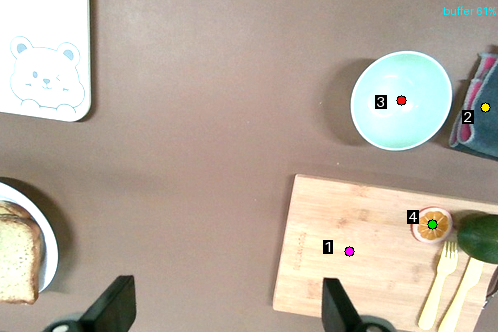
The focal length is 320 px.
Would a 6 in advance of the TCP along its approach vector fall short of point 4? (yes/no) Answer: yes
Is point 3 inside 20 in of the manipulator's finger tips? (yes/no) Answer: yes
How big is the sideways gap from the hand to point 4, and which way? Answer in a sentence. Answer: The lateral offset of point 4 from the gripper fingertips is 11.0 in to the right.
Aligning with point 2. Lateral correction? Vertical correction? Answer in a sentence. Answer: Pointing the fingers straight at point 2 calls for a shift of 12.5 in to the right and 4.4 in up.
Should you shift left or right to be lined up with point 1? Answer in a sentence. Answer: For alignment with point 1, the direction of travel is right.
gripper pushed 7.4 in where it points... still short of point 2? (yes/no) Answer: yes
